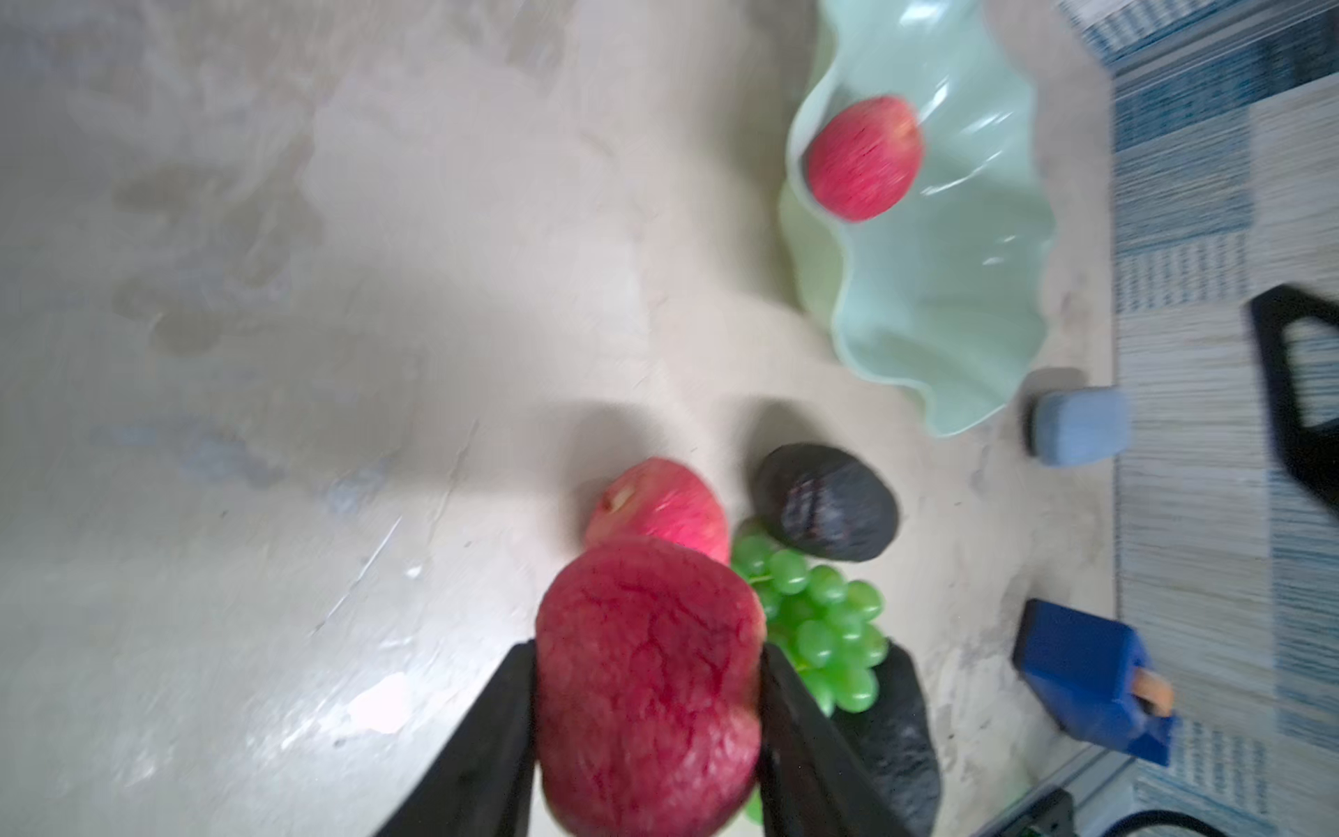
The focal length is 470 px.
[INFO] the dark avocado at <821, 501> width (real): 0.048 m
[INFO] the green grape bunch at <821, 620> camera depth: 0.219 m
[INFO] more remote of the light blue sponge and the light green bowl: The light blue sponge
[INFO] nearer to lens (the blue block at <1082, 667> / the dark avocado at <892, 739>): The dark avocado
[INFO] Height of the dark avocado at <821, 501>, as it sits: 0.050 m
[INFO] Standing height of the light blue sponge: 0.040 m
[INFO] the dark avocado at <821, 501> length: 0.075 m
